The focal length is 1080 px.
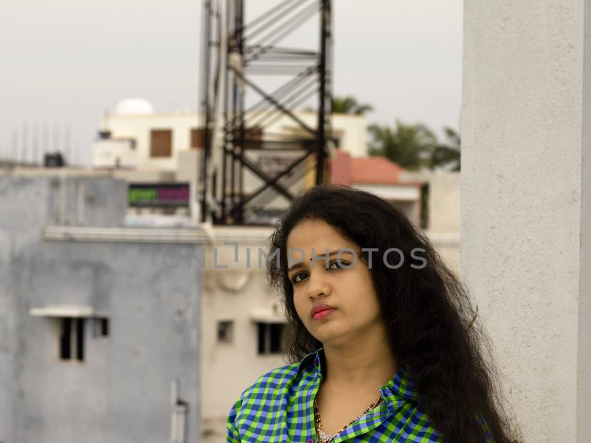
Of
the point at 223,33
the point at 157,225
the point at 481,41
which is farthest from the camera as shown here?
the point at 157,225

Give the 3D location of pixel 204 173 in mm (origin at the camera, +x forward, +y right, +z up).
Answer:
(14368, -1209, 638)

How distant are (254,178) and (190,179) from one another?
7.36 meters

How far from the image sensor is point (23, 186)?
16.2 meters

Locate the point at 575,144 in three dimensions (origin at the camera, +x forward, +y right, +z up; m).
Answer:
(1.73, 0.45, 0.12)

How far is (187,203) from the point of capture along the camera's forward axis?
27051 millimetres

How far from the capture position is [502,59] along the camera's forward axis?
1853mm

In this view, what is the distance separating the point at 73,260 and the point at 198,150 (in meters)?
14.4

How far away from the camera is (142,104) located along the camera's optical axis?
35.2 metres

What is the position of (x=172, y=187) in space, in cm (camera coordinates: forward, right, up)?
(2738, -314, 85)

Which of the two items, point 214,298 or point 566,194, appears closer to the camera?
point 566,194

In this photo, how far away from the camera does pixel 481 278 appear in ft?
6.09

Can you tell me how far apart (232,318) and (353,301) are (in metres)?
13.5

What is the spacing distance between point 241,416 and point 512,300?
0.51 metres

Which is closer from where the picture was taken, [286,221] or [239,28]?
[286,221]

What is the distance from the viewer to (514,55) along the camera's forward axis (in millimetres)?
1833

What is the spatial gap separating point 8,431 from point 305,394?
50.4ft

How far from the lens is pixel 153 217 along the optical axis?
2086 centimetres

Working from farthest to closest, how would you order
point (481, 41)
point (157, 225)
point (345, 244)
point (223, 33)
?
point (157, 225)
point (223, 33)
point (481, 41)
point (345, 244)

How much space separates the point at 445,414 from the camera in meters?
1.48

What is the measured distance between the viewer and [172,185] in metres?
27.3

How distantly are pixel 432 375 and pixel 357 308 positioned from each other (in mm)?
145

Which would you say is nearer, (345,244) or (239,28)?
(345,244)
